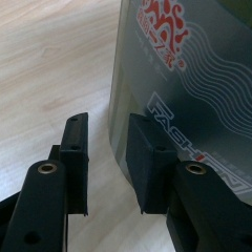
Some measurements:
- Would pixel column 87, row 61 be farther from the viewpoint than the printed bin wall near column 221, row 94? Write 1 for yes and 0 for no.
- 1
- Need depth of pixel column 124, row 129 from the camera. Report lengths in centimeters. Round it. Reply in plain English.
- Estimated at 14 cm.
- Work out whether pixel column 226, row 202 or pixel column 134, row 100 is the more distant one. Reply in plain English.
- Probably pixel column 134, row 100.
- From the camera's point of view, is pixel column 187, row 235 or pixel column 127, row 76 farther away? Reply in plain English.
- Probably pixel column 127, row 76.
- At what distance from the camera does pixel column 115, row 19 appear (centimeters)? Round it. Reply in plain English.
- I'd say 26 cm.
- Measure pixel column 226, row 202 to pixel column 127, row 76, straight line. Report lengths in centimeters. Round it. Reply in plain English.
- I get 7 cm.
